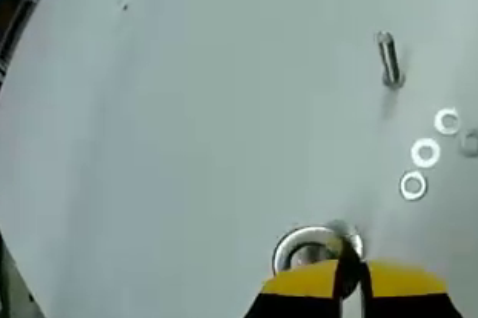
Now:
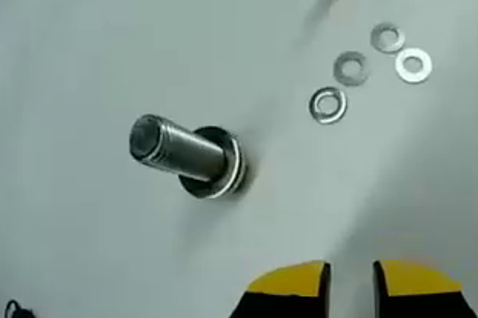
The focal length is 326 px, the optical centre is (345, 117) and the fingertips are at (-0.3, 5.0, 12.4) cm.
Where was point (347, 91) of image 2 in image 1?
[425, 172]
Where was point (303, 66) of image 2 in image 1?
[386, 157]
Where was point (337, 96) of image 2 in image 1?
[418, 176]
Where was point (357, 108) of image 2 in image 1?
[436, 183]
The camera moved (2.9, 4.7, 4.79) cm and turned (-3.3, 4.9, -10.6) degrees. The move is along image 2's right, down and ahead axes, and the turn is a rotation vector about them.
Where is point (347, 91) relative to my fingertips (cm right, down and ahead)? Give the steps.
Match in image 1: (425, 172)
Lens distortion: small
Without the rotation = (425, 172) rotated by (3.3, -4.9, 10.6) degrees = (386, 163)
Disparity in y = 163 - 91 = 72 px
Pixels from centre = 163 - 117 = 46 px
Depth = (focal length * move down - pixels from centre * move ahead) / disparity = (326 * 4.7 - 46 * 4.79) / 72 = (1532.2 - 220.34) / 72 = 1311.86 / 72 = 18.2 cm
Right of the camera = (x - centre x) * depth / focal length = (347 - 345) * 18.2 / 326 = 0.1 cm
Down from the camera = (y - centre y) * depth / focal length = (91 - 117) * 18.2 / 326 = -1.5 cm
Offset = (right, down, depth) - fingertips = (0.1, -1.5, 18.2) - (-0.3, 5.0, 12.4) = (0.4, -6.5, 5.8) cm
Would the fingertips close on that exact spot? no
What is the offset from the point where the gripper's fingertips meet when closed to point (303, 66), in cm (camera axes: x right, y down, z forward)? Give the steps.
Match in image 1: (386, 157)
Lens distortion: small
Without the rotation = (386, 157) rotated by (3.3, -4.9, 10.6) degrees = (352, 142)
Disparity in y = 142 - 66 = 76 px
Pixels from centre = 142 - 117 = 25 px
Depth = (focal length * move down - pixels from centre * move ahead) / disparity = (326 * 4.7 - 25 * 4.79) / 76 = (1532.2 - 119.75) / 76 = 1412.45 / 76 = 18.6 cm
Right of the camera = (x - centre x) * depth / focal length = (303 - 345) * 18.6 / 326 = -2.4 cm
Down from the camera = (y - centre y) * depth / focal length = (66 - 117) * 18.6 / 326 = -2.9 cm
Offset = (right, down, depth) - fingertips = (-2.4, -2.9, 18.6) - (-0.3, 5.0, 12.4) = (-2.1, -7.9, 6.2) cm
Would the fingertips close on that exact spot? no
